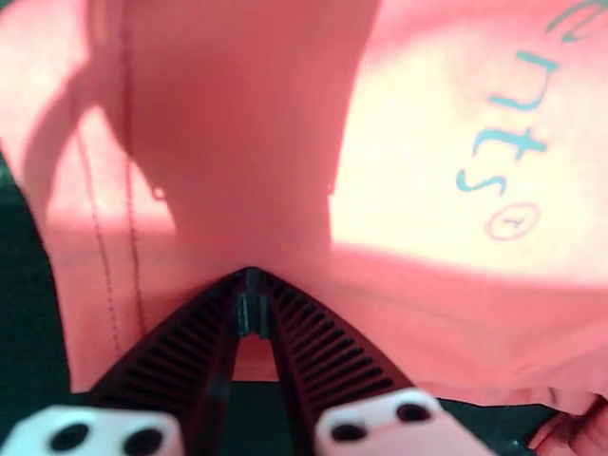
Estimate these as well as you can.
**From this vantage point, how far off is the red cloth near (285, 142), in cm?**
10.8 cm

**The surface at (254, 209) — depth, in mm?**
116 mm

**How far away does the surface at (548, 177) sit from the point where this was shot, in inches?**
4.9 in

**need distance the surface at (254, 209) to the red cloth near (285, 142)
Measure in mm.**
20 mm

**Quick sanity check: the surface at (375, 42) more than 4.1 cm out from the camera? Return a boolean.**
True

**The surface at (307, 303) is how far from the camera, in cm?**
11.1 cm

